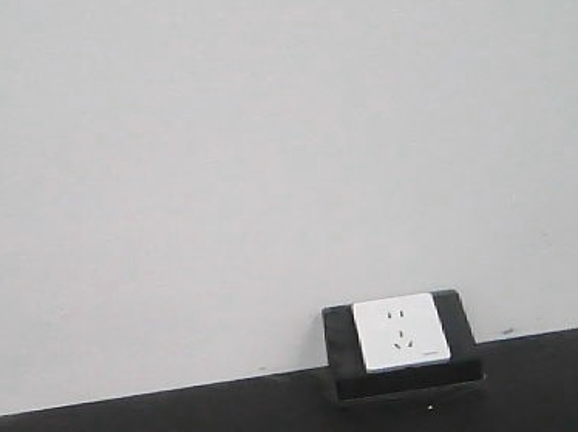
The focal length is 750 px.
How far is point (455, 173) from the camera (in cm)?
76.6
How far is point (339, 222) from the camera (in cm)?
77.5
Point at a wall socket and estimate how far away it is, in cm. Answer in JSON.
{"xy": [401, 330], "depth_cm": 76.8}
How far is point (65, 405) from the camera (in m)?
0.815
